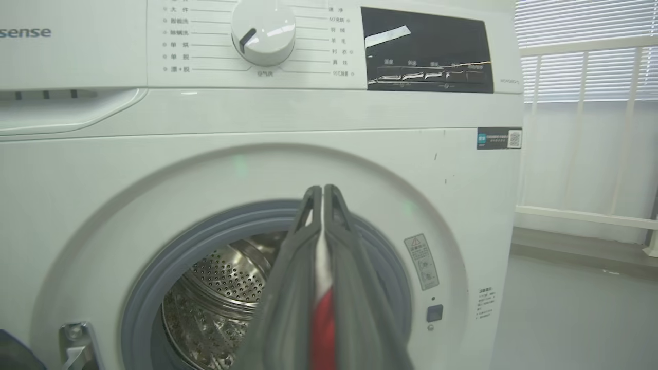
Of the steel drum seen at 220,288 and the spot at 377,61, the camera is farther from the steel drum seen at 220,288.
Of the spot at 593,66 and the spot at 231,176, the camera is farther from the spot at 593,66.
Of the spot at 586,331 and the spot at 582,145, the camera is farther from the spot at 582,145.
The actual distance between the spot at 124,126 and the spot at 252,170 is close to 11.1 centimeters.
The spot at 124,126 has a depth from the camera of 20.9 centimeters.
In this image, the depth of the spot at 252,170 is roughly 25.2 centimeters.
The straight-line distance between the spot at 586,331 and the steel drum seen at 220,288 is 126.6 centimeters.
